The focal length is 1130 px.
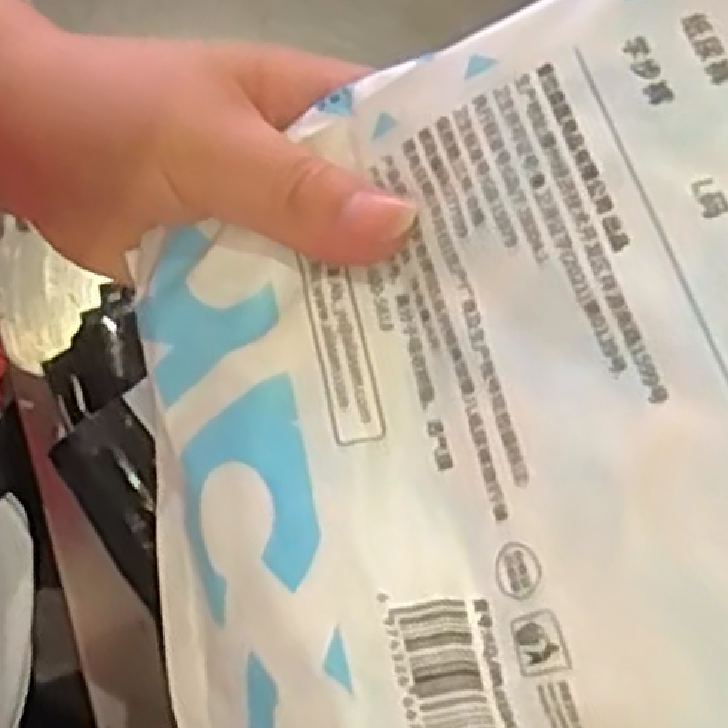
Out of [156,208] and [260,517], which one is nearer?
[260,517]

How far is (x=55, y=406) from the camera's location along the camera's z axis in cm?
56.7

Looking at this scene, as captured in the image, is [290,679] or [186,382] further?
[186,382]

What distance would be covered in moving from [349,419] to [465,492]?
0.029 metres

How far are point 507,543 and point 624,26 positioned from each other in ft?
0.368

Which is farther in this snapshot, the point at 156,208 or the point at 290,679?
the point at 156,208

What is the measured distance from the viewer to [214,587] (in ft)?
0.870

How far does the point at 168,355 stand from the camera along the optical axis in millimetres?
283

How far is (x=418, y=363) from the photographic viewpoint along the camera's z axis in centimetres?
26.4

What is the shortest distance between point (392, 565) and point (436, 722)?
0.030m

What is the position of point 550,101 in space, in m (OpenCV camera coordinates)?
(0.040, -0.058, 0.250)

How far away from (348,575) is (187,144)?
0.349 feet

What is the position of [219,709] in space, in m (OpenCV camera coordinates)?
(-0.034, 0.076, 0.267)

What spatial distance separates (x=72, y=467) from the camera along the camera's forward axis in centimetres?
52.4

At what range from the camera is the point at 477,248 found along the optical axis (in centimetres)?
25.6

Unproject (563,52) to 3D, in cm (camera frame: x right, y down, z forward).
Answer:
(4.4, -6.9, 25.1)

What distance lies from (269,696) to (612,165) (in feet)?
0.431

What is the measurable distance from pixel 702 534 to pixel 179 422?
0.398 feet

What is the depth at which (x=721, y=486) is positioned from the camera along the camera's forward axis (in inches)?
8.66

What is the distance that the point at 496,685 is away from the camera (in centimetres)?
23.6

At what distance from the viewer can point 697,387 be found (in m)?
0.226
